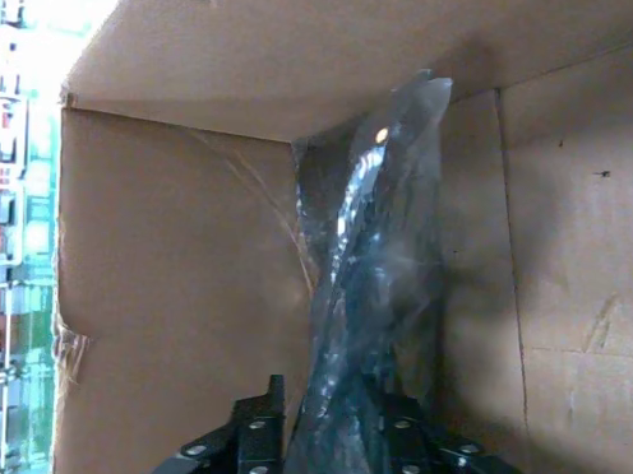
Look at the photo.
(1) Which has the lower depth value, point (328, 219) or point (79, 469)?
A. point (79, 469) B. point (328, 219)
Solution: A
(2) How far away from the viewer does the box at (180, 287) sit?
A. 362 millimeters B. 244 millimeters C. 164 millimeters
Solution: B
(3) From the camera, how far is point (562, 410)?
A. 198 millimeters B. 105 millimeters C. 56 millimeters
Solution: A
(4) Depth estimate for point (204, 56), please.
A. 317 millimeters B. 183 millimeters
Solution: B
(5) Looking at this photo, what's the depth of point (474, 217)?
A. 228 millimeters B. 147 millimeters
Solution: A
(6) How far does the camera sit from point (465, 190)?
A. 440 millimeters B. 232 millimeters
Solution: B
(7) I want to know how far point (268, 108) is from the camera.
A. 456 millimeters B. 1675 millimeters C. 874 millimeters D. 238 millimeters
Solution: D
